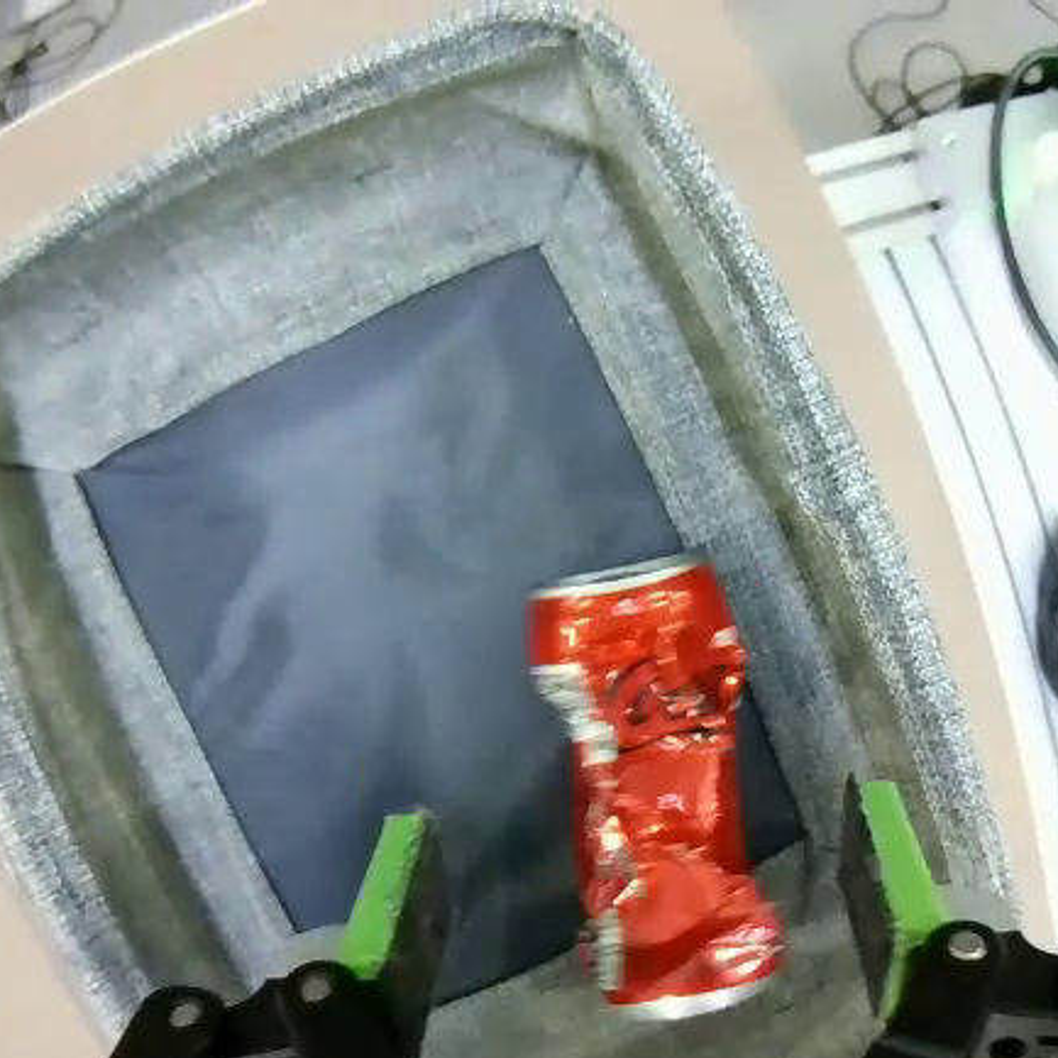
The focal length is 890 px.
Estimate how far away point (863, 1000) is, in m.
0.211
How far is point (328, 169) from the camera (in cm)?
21.8
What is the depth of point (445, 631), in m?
0.259
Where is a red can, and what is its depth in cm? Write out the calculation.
Location: (653, 783)
Endpoints: (572, 808), (737, 774)
Span in the image = sqrt((737 - 572)**2 + (808 - 774)**2) = 168 px
Real span ~ 4.4 cm
Distance from the camera = focal length * real span / span in the image = 890 * 4.4 / 168 = 23.3 cm
